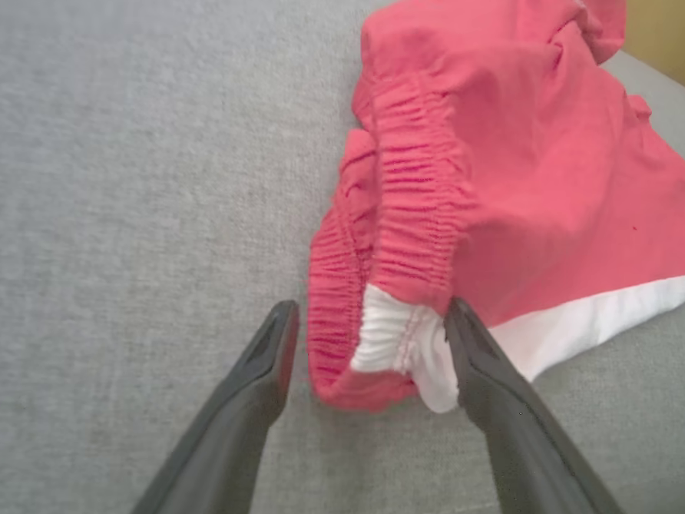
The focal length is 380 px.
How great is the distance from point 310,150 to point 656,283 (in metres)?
0.19

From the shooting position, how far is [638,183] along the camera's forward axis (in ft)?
0.74

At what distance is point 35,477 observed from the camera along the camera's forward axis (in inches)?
3.63

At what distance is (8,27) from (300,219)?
0.13m

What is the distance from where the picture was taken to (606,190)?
6.48 inches

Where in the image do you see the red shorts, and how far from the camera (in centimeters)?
(522,185), 14.0 centimeters

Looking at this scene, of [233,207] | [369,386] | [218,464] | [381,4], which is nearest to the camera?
[218,464]

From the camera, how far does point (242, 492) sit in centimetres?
6.5

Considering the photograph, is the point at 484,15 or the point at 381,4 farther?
the point at 381,4

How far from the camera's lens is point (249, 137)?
0.15m

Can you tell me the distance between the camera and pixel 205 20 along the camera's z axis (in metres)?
0.17

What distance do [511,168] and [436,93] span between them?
0.05 metres

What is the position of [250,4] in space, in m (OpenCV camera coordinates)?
(-0.045, -0.125, 0.192)

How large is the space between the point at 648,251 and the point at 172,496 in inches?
9.69

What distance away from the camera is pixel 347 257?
0.376ft

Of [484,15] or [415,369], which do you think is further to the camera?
[484,15]

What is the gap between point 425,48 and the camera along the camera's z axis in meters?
0.15

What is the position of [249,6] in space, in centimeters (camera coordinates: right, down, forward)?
(-4.6, -12.3, 19.1)
